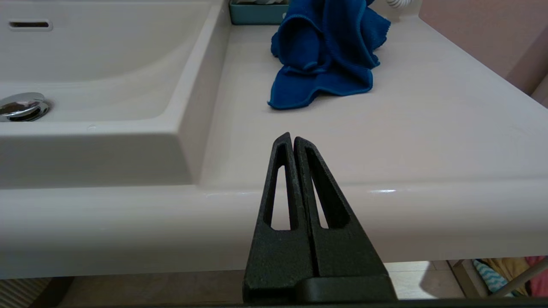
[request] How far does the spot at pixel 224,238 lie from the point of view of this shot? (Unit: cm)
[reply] Approximately 20.9 centimetres.
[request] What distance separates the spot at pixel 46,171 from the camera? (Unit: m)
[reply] Maybe 0.207 metres.
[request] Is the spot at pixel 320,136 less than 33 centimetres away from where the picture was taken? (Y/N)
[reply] Y.
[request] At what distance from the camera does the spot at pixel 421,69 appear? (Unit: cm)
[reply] 35.7 centimetres or so.
